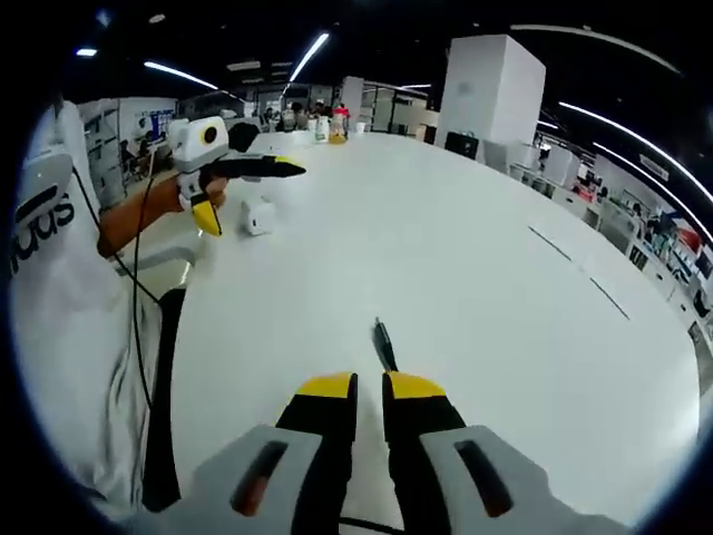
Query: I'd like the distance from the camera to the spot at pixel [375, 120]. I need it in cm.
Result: 564.6 cm
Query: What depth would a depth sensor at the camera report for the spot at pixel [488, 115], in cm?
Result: 211.9 cm
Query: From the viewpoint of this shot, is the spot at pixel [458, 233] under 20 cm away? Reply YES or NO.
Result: NO
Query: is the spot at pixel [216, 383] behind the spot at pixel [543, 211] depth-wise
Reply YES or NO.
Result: NO
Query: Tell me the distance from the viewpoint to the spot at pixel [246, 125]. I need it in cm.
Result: 151.2 cm
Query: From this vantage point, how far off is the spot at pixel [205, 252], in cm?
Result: 22.9 cm
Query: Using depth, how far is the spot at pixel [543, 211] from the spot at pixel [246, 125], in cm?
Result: 213.2 cm
